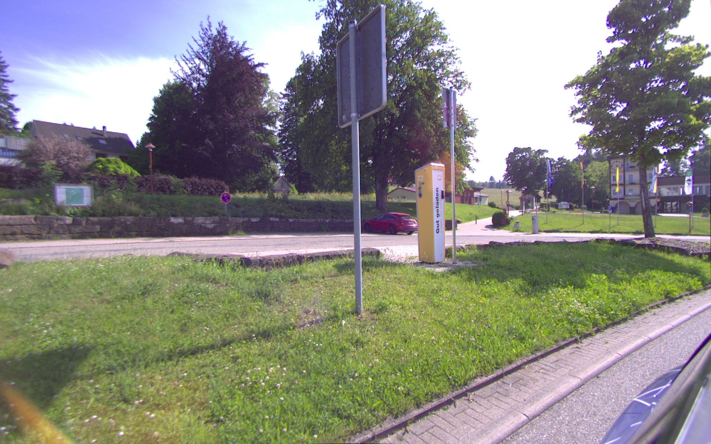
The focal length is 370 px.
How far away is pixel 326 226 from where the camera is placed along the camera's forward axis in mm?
26585

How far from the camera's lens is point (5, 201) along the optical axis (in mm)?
13933

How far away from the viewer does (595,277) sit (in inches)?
269

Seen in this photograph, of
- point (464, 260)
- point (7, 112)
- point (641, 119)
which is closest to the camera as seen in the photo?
point (464, 260)

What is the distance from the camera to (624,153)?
46.2 ft

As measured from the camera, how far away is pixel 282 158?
7911 centimetres

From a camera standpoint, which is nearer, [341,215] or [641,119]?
[641,119]

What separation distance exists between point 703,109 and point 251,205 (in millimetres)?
23548

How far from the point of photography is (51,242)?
13900 mm

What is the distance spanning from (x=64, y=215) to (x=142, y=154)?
1604 inches

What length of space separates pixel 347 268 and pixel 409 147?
2726 centimetres

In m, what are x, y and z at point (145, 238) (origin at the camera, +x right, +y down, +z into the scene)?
(-9.20, 0.90, 16.50)

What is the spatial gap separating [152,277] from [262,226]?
19317mm

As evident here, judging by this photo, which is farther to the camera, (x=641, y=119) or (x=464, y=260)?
(x=641, y=119)

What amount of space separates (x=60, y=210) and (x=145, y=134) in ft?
151

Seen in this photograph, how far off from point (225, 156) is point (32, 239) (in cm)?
3494

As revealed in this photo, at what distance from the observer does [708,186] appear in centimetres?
7883

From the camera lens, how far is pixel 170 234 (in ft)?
58.0

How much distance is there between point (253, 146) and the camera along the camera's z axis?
5509cm

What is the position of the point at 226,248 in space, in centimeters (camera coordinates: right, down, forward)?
(-419, 99, 1239)

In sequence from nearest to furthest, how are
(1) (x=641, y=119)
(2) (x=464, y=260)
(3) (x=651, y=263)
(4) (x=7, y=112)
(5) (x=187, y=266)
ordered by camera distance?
(5) (x=187, y=266) → (2) (x=464, y=260) → (3) (x=651, y=263) → (1) (x=641, y=119) → (4) (x=7, y=112)

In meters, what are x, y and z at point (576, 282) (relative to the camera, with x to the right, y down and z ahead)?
(3.83, 1.05, 6.26)

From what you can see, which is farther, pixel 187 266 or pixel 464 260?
pixel 464 260
